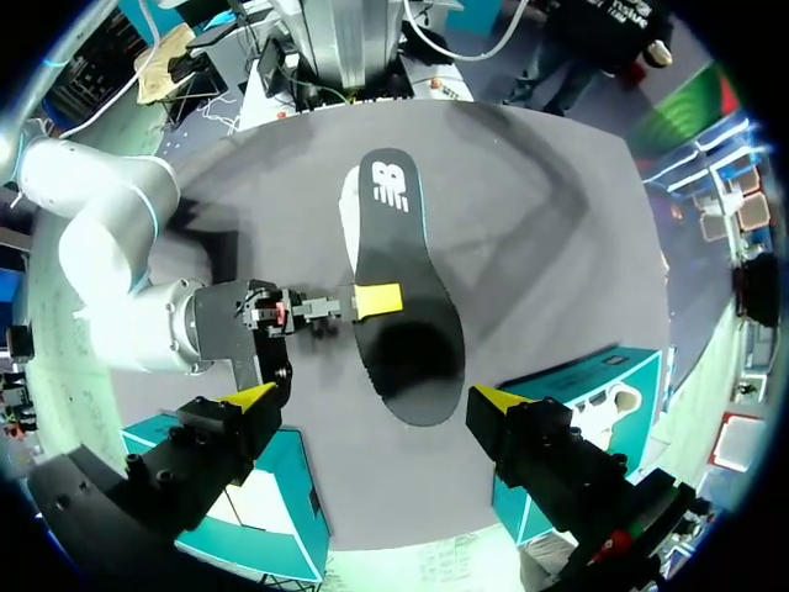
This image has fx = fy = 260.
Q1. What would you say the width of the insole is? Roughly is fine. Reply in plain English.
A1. The breadth of the insole is about 7 cm.

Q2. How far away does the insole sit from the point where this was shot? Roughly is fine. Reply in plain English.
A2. The scene depth at the insole is 22 cm.

